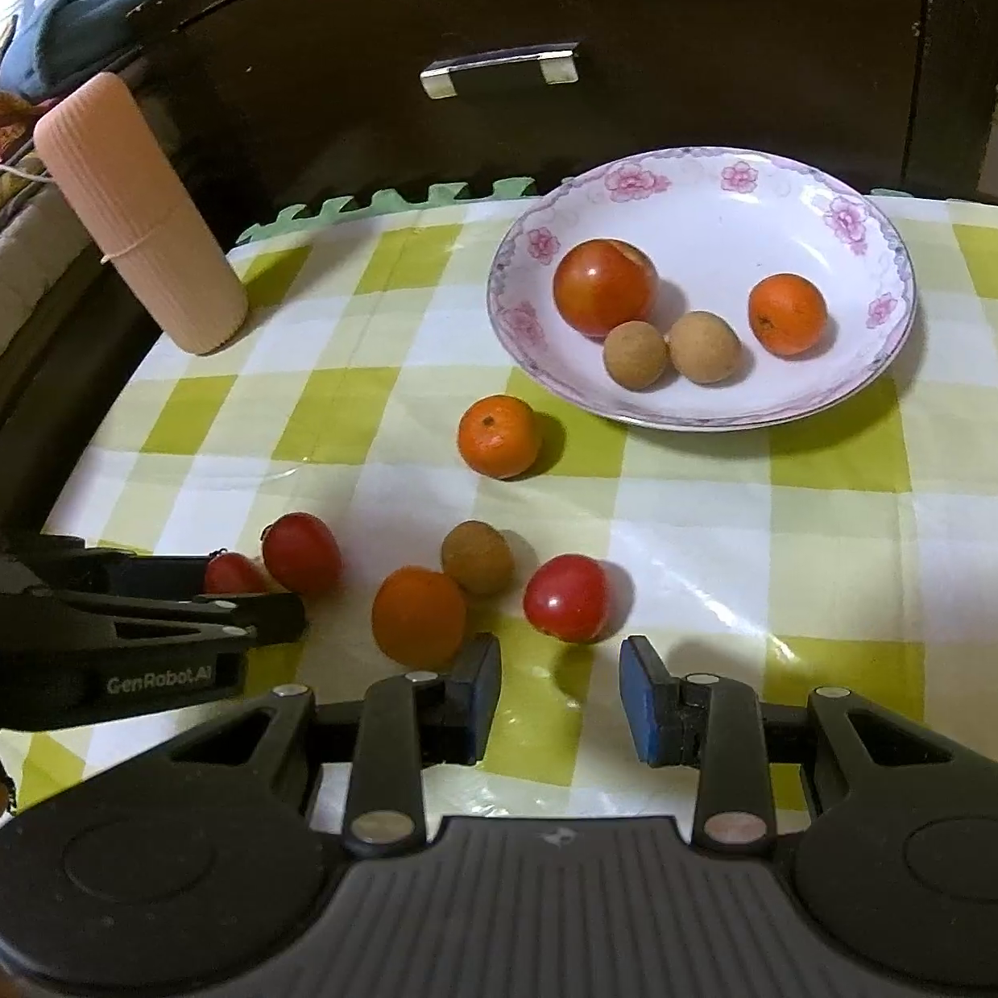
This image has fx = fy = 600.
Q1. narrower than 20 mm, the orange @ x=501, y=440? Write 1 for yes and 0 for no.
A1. 0

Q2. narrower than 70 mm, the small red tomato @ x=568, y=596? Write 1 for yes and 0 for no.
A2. 1

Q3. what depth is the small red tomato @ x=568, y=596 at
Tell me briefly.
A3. Around 189 mm.

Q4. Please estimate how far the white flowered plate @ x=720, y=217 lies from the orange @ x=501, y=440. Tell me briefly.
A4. 171 mm

